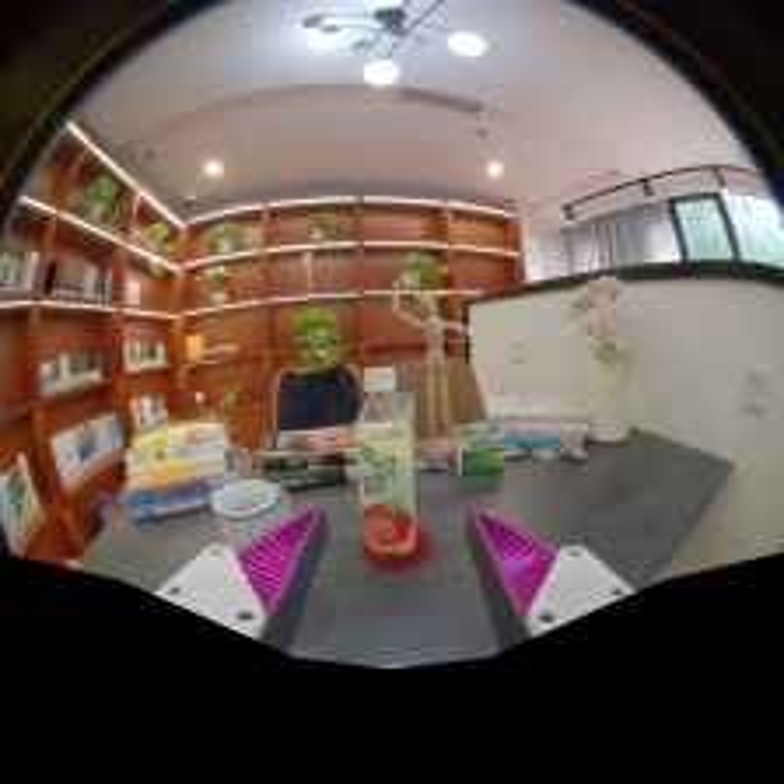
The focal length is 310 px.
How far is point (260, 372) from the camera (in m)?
2.476
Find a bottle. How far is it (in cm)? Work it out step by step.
Location: (386, 512)
Edge pixels: (359, 466), (412, 464)
Size in the image = sqrt((412 - 359)**2 + (466 - 464)**2) = 53 px
Physical size ~ 5.2 cm
Distance from the camera = focal length * physical size / size in the image = 310 * 5.2 / 53 = 30.4 cm
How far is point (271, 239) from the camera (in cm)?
226.6
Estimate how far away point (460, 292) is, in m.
2.663
